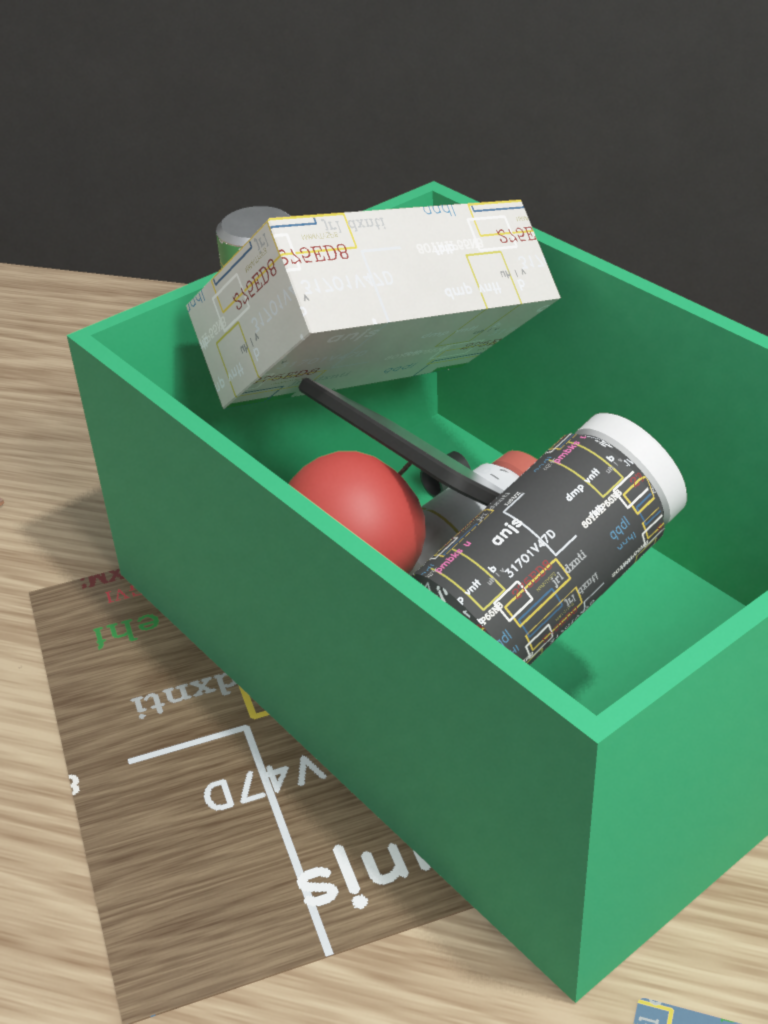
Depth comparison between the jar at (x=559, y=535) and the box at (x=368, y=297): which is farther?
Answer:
The farther one is the box.
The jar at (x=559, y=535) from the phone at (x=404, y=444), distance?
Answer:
About 0.097 metres, straight-line.
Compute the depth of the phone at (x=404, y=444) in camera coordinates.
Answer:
Around 0.627 metres.
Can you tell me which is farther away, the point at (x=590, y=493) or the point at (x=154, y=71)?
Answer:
The point at (x=154, y=71), I'd say.
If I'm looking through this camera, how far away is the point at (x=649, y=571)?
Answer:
I'd say 0.786 metres.
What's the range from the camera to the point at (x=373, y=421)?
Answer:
Roughly 0.650 metres.
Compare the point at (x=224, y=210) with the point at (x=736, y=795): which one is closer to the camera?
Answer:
Going with the point at (x=736, y=795).
